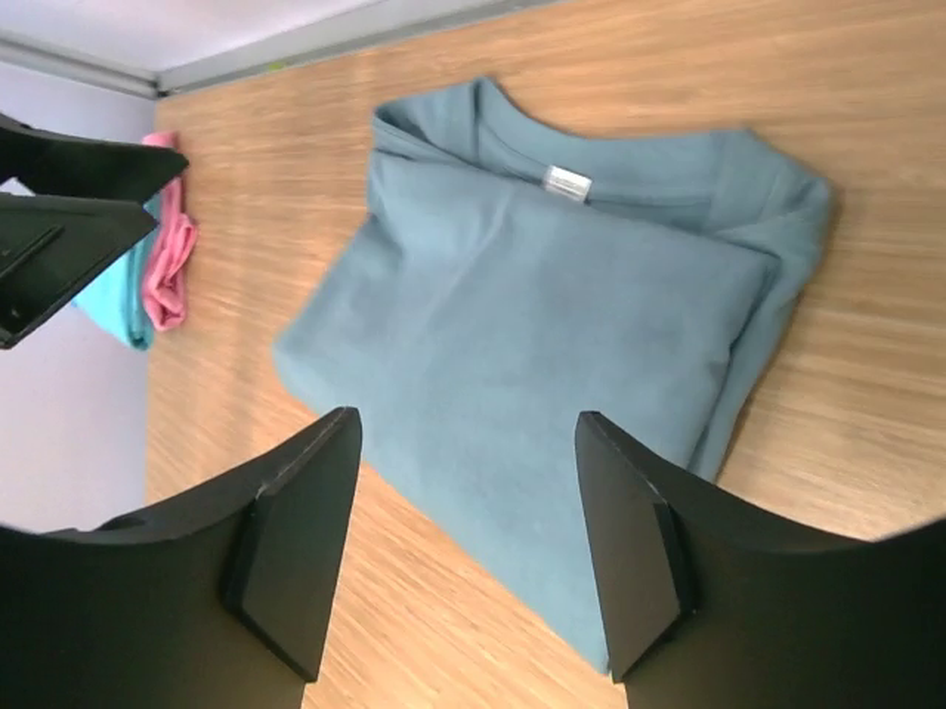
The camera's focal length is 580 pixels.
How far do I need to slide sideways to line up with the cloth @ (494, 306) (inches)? My estimate is 0.5 inches right.
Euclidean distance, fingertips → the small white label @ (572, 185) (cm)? 17.4 centimeters, roughly.
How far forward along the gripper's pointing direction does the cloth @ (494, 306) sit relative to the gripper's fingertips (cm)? Estimated 11.8 centimeters.
